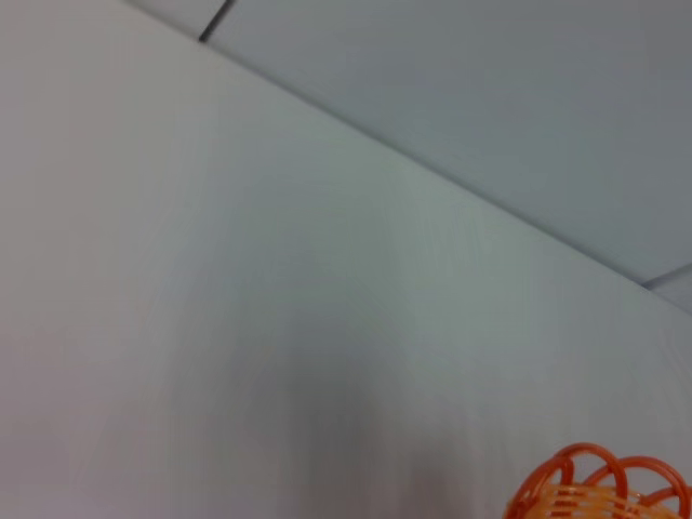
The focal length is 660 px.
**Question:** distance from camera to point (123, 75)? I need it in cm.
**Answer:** around 27.3 cm

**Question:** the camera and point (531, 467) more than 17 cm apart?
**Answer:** yes

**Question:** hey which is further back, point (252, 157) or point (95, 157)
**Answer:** point (252, 157)

